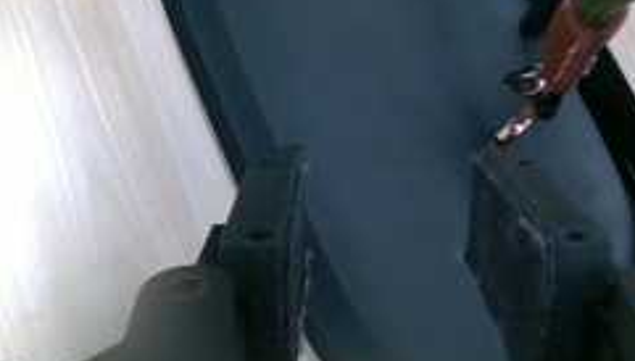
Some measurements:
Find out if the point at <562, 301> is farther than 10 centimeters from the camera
nope
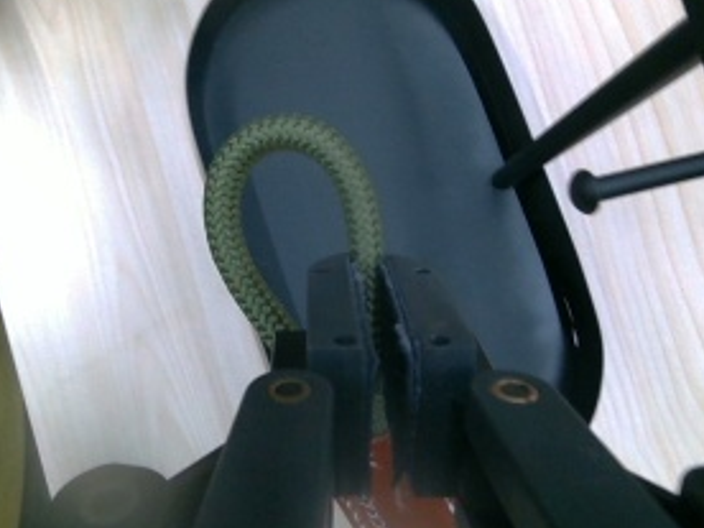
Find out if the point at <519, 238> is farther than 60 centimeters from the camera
nope
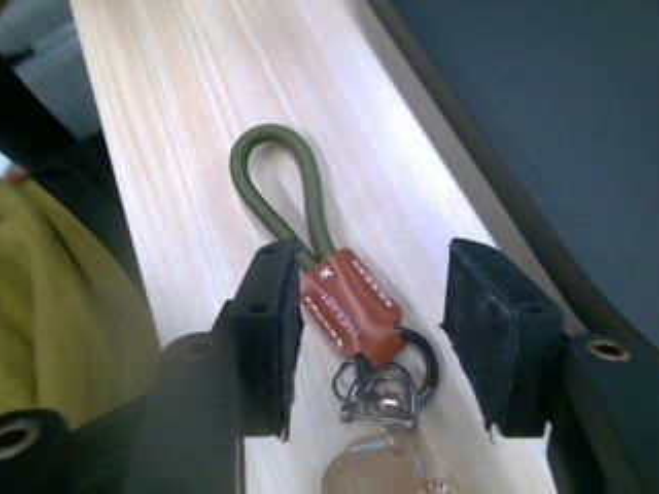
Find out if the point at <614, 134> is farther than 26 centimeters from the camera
nope
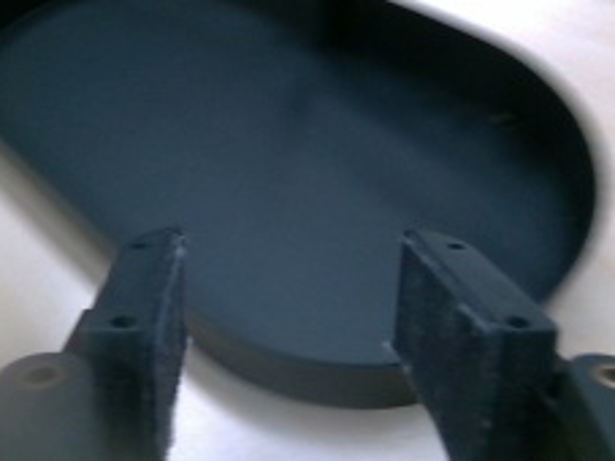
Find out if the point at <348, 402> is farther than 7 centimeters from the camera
yep
